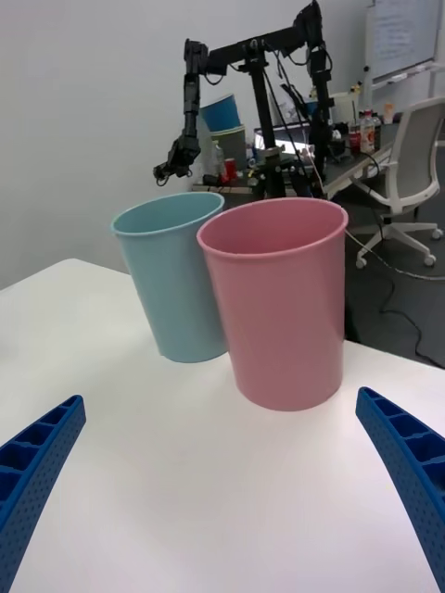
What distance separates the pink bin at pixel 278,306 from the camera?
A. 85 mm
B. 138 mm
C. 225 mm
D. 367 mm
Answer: D
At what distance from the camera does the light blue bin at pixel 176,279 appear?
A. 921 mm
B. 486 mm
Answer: B
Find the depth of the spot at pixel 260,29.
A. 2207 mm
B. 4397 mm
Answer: A
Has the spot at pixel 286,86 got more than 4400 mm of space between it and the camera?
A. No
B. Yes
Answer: A
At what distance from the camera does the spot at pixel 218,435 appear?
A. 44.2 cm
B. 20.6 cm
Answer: A
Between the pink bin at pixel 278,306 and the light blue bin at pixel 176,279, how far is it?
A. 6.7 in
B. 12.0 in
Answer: A
